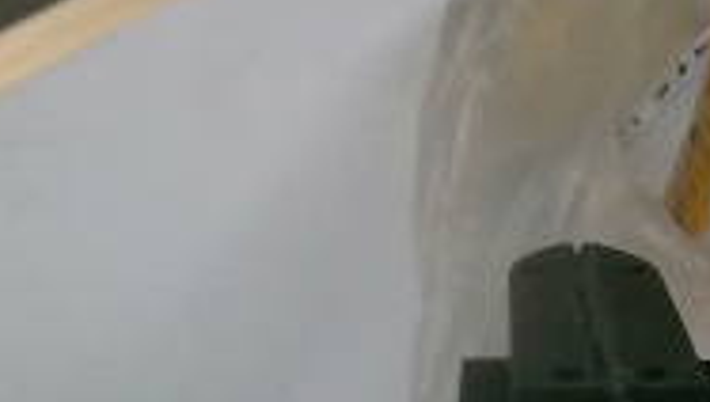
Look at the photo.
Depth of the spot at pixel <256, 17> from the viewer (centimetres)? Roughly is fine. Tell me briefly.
From the viewpoint of this photo, the spot at pixel <256, 17> is 38 centimetres away.
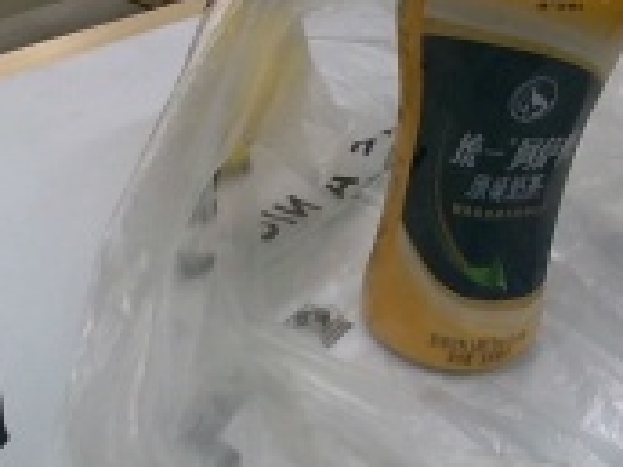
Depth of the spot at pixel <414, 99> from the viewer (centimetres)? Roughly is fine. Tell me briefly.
From the viewpoint of this photo, the spot at pixel <414, 99> is 22 centimetres away.
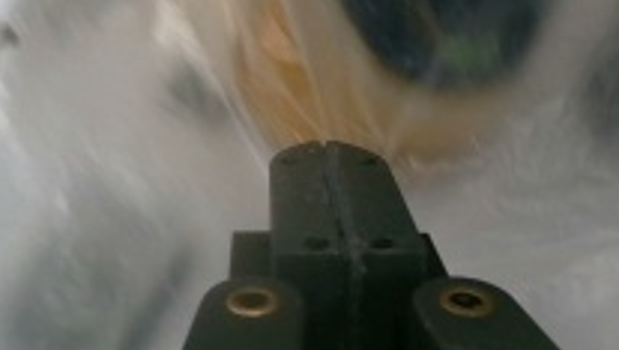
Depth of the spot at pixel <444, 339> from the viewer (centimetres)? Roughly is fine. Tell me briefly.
From the viewpoint of this photo, the spot at pixel <444, 339> is 7 centimetres away.
